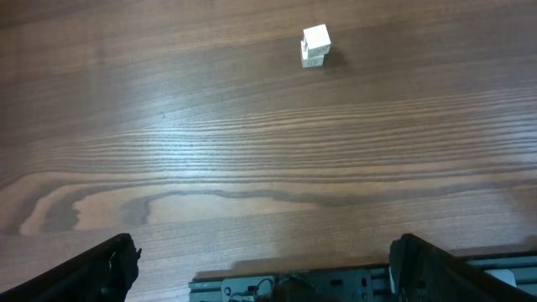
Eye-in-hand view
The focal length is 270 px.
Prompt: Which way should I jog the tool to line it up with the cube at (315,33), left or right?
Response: Right

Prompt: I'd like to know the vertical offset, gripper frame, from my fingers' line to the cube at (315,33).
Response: Up by 5.4 cm

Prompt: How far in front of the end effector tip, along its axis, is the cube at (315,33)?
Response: 32.4 cm

